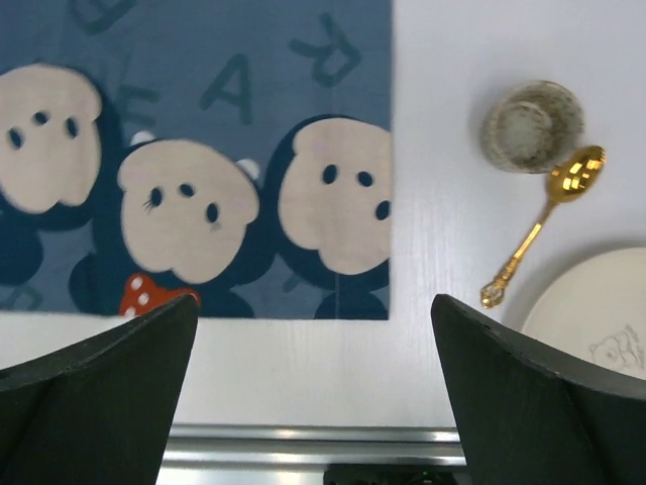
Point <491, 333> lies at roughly 10 centimetres from the camera.
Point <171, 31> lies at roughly 35 centimetres from the camera.
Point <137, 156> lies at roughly 37 centimetres from the camera.
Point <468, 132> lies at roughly 35 centimetres from the camera.
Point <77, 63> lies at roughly 36 centimetres from the camera.
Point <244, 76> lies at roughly 35 centimetres from the camera.
